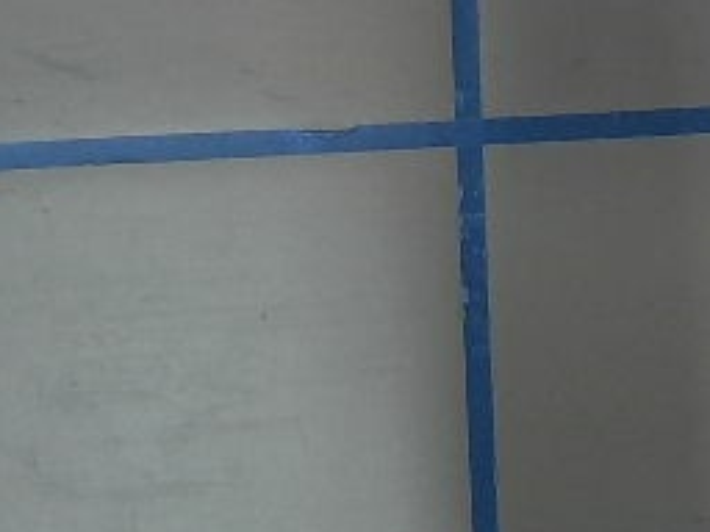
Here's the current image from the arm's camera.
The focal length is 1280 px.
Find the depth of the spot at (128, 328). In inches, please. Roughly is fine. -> 19 inches
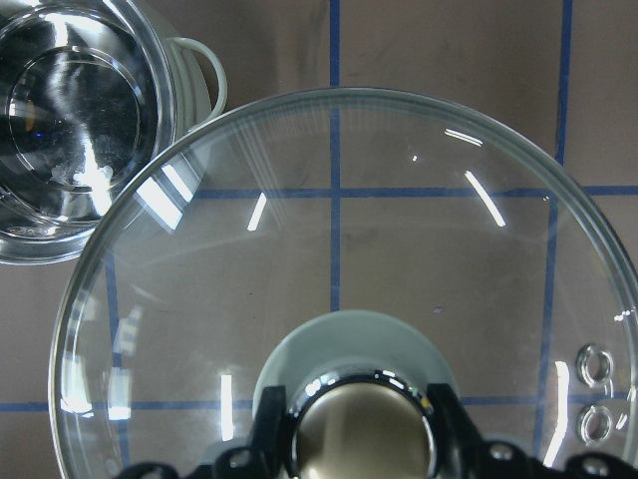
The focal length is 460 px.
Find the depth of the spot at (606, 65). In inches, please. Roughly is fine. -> 19 inches
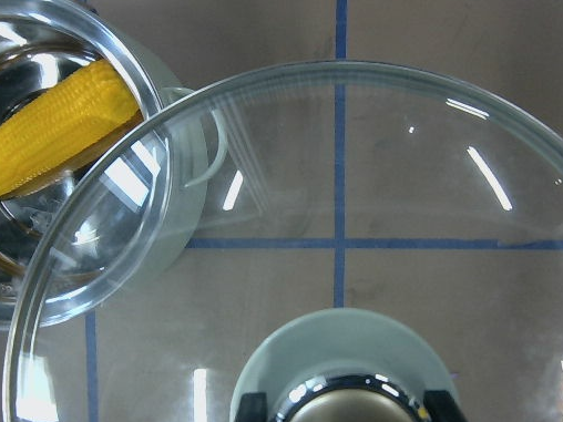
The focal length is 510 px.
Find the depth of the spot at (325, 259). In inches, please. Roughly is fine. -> 18 inches
